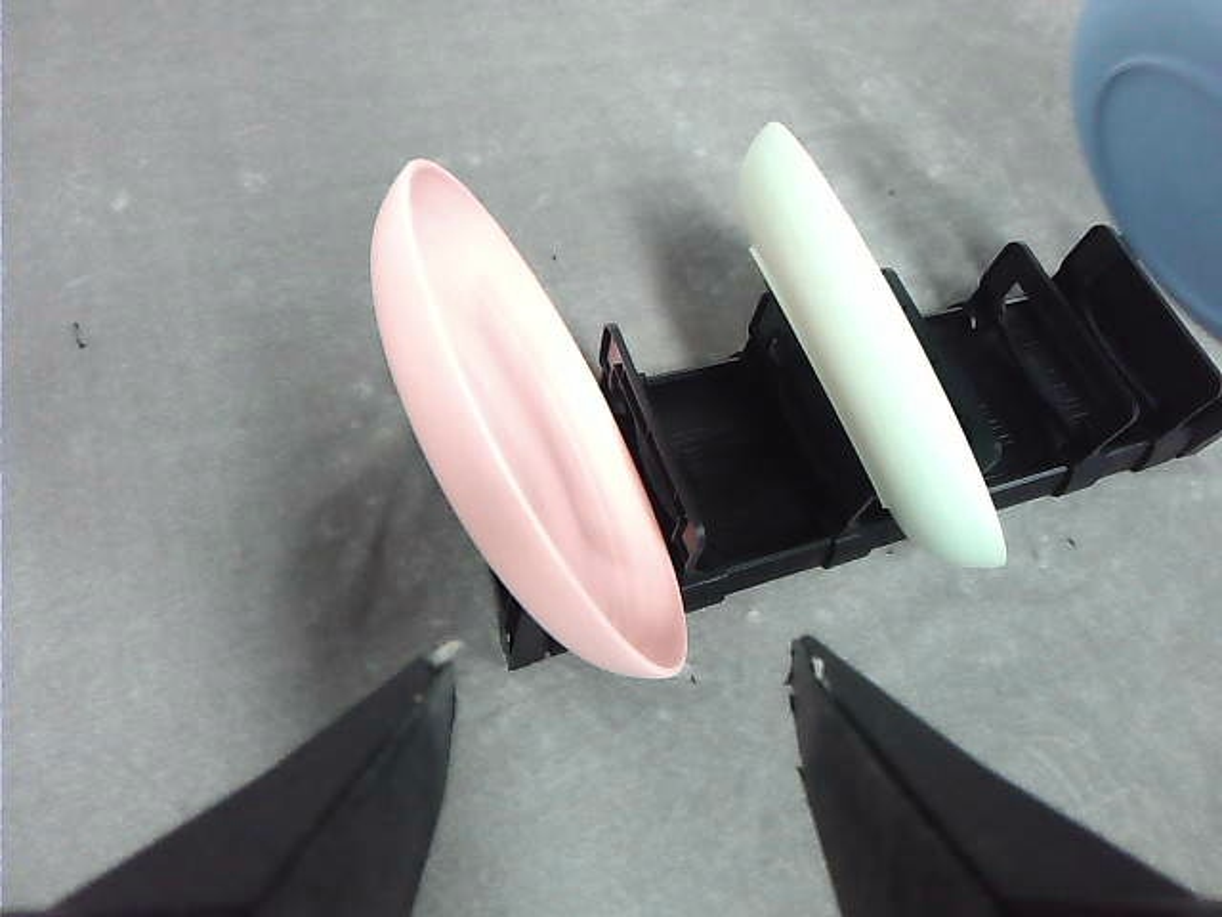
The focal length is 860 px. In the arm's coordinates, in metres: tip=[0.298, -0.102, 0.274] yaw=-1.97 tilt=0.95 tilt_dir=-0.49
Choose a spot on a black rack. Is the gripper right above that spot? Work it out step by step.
Black rack: pixel (1072, 371)
Going straight down, the gripper lands at: (546, 901)
Gap right in the image ~ 0.246 m
Gap up in the image ~ 0.232 m
Image right, in the arm's axes = (cos(yaw), sin(yaw)) = (cos(-1.97), sin(-1.97)) = (-0.389, -0.921)
Image up, in the arm's axes = (-sin(yaw), cos(yaw)) = (0.921, -0.389)
Move = gap right * image right + gap up * image up = 0.246 * (-0.389, -0.921) + 0.232 * (0.921, -0.389) = (0.118, -0.317) m
Goal = tip + move = (0.298, -0.102) + (0.118, -0.317) = (0.416, -0.419) m
Distance to move = sqrt(0.118**2 + (-0.317)**2) = 0.338 m
Lined up (within 0.02 m)? 0.338 >= 0.02, so no
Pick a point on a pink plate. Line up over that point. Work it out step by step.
Pink plate: pixel (569, 577)
Going straight down, the gripper lands at: (546, 901)
Gap right in the image ~ -0.004 m
Gap up in the image ~ 0.058 m
Image right, in the arm's axes = (cos(yaw), sin(yaw)) = (cos(-1.97), sin(-1.97)) = (-0.389, -0.921)
Image up, in the arm's axes = (-sin(yaw), cos(yaw)) = (0.921, -0.389)
Move = gap right * image right + gap up * image up = -0.004 * (-0.389, -0.921) + 0.058 * (0.921, -0.389) = (0.055, -0.019) m
Goal = tip + move = (0.298, -0.102) + (0.055, -0.019) = (0.353, -0.121) m
Distance to move = sqrt(0.055**2 + (-0.019)**2) = 0.058 m
Already lined up (within 0.02 m)? 0.058 >= 0.02, so no
